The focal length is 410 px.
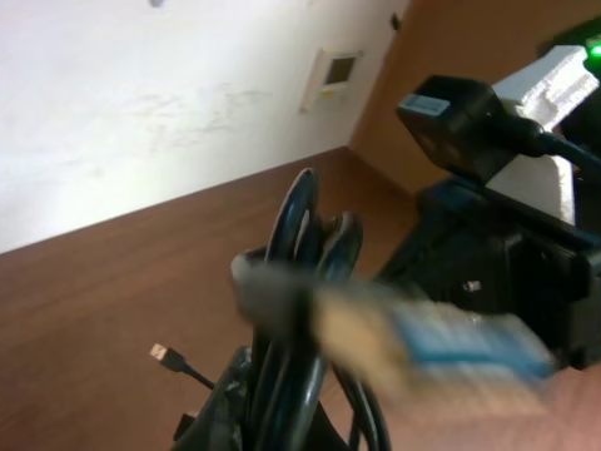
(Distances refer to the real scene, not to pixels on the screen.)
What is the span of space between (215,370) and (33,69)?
407 mm

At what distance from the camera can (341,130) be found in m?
0.991

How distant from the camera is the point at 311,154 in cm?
95.7

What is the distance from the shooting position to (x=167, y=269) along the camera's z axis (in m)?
0.598

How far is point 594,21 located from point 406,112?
0.314 ft

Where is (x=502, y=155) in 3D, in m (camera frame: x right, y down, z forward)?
(0.083, -0.029, 0.173)

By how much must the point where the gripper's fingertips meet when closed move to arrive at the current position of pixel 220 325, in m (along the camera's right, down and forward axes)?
(-0.104, 0.105, 0.465)

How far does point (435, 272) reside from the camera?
0.185 metres

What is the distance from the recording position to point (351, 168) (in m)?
0.985

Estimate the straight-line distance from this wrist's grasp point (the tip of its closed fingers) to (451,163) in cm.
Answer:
14.1

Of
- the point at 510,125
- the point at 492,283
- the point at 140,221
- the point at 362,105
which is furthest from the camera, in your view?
the point at 362,105

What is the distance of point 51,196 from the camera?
535 mm

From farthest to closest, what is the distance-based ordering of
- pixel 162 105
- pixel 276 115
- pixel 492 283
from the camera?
pixel 276 115, pixel 162 105, pixel 492 283

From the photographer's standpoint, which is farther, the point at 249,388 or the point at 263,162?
the point at 263,162

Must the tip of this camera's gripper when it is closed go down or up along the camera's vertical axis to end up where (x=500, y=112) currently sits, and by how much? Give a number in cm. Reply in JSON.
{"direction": "up", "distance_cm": 7.8}

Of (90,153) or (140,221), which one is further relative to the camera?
(140,221)

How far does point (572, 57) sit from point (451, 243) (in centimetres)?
9.0

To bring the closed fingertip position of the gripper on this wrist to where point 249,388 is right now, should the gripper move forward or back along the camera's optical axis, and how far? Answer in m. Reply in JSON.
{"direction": "back", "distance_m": 0.023}

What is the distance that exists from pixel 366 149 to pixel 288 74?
14.81 inches

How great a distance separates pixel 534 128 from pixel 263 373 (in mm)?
145

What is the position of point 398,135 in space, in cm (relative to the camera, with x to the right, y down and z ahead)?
(22.9, -21.0, 97.0)

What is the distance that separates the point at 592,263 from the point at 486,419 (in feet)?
1.677

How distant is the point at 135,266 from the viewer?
23.08 inches

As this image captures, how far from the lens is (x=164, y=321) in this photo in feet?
1.757

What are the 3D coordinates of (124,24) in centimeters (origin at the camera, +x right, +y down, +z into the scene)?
(-20.6, -23.6, 46.1)

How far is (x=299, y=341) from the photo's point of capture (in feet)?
0.264

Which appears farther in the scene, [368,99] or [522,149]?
[368,99]
